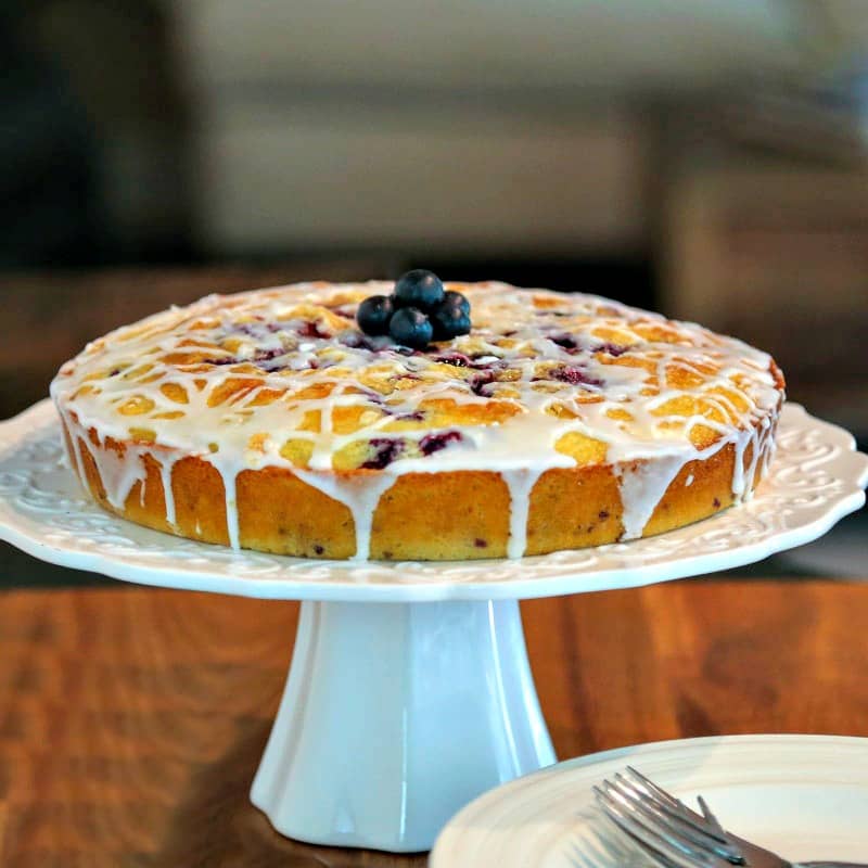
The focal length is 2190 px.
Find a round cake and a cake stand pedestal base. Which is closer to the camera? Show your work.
Round cake: pixel (415, 423), depth: about 68.0 cm
Cake stand pedestal base: pixel (398, 722), depth: about 76.5 cm
Comparison: 68.0 < 76.5
Closer to the camera: round cake
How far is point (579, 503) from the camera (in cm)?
67.7
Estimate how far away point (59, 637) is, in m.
0.892
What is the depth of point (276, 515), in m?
0.675
